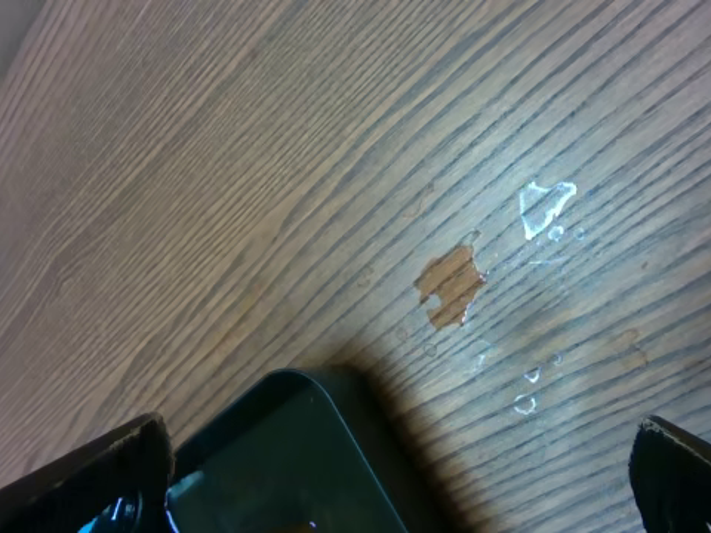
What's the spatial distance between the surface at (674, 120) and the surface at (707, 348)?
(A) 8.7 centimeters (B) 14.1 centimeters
(A) 8.7 centimeters
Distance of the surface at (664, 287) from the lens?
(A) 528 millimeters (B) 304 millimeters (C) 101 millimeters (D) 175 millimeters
(D) 175 millimeters
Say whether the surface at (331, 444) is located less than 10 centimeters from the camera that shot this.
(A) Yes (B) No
(B) No
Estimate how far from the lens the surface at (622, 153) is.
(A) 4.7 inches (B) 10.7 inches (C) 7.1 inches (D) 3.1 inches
(C) 7.1 inches
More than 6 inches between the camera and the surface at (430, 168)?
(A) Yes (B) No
(A) Yes
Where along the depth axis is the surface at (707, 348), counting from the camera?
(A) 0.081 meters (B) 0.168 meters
(B) 0.168 meters
